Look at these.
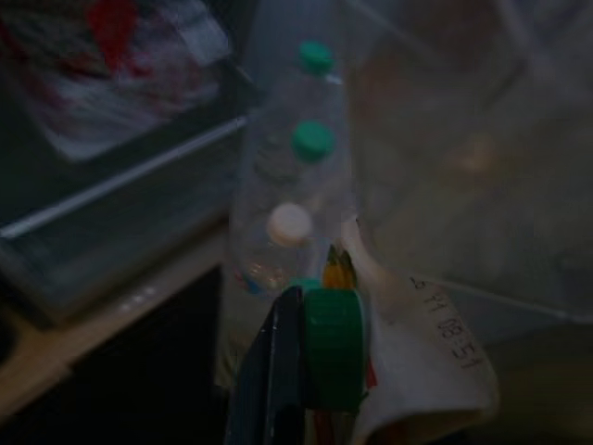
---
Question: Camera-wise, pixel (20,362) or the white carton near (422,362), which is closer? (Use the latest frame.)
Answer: white carton near (422,362)

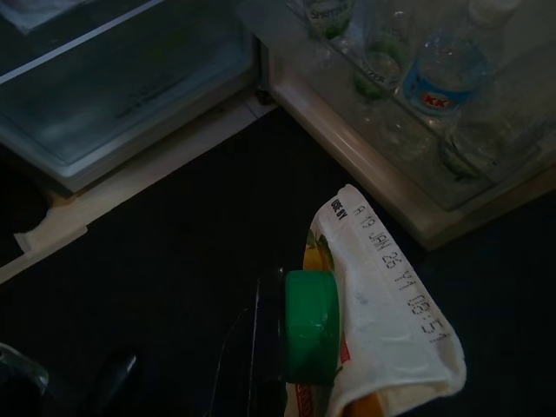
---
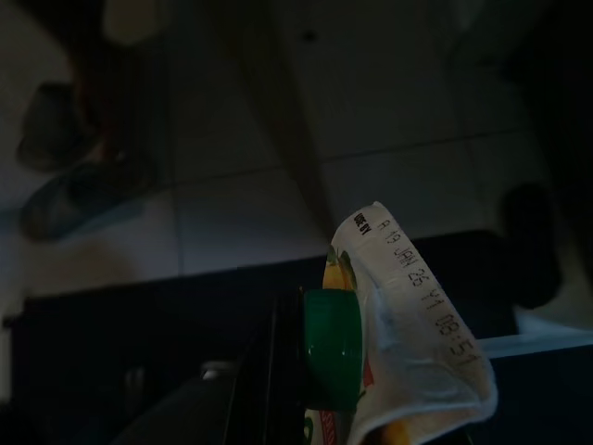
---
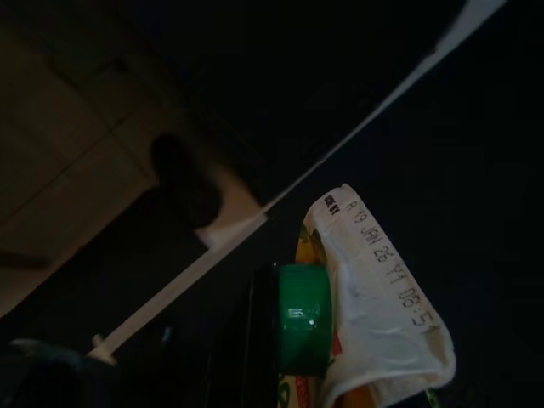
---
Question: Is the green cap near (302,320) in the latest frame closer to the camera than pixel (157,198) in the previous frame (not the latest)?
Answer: Yes

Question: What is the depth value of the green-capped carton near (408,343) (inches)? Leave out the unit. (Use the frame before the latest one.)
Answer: 2.8

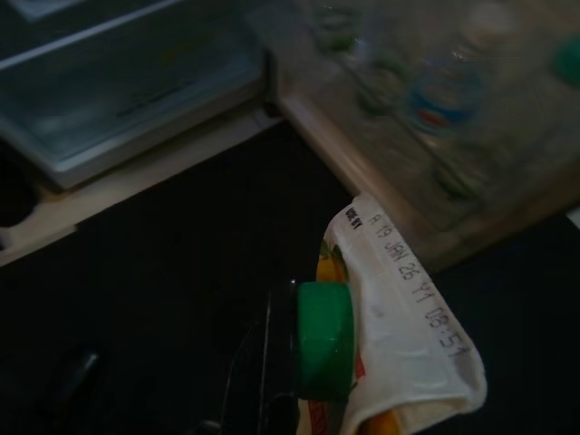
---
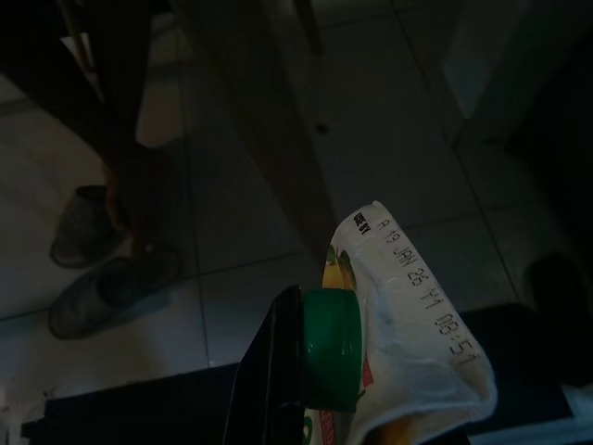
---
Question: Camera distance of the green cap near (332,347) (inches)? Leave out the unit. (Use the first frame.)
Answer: 3.2

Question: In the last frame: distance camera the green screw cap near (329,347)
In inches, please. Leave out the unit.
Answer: 3.1

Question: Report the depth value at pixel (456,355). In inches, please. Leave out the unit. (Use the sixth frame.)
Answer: 2.6

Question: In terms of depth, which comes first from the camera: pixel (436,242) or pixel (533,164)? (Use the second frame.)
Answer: pixel (533,164)

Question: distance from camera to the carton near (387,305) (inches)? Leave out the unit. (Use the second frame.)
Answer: 2.9

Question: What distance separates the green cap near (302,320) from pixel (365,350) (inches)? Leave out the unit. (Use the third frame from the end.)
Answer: 0.7

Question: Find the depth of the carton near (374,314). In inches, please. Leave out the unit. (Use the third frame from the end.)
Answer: 2.8

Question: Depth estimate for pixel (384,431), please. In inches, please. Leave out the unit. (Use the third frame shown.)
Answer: 2.6

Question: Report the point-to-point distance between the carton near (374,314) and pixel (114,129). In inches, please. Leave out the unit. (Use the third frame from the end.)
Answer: 31.3

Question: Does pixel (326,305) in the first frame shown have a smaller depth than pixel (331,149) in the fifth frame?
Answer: Yes

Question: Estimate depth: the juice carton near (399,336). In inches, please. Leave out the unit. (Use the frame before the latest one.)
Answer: 2.9

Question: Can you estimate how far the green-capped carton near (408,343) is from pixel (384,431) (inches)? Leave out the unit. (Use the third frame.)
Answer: 0.6

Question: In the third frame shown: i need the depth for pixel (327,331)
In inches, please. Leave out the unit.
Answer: 3.1

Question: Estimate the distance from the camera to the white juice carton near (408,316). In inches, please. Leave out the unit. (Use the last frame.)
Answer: 2.9

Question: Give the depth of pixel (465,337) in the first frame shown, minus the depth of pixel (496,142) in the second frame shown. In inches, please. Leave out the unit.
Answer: -9.6

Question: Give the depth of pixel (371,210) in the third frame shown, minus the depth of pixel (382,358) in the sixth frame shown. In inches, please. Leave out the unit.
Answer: 1.3

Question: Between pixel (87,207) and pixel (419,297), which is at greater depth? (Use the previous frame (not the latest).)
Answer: pixel (87,207)

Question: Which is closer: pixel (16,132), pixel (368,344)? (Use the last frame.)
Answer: pixel (368,344)

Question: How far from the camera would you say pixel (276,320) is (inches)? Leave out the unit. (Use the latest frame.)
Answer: 3.2

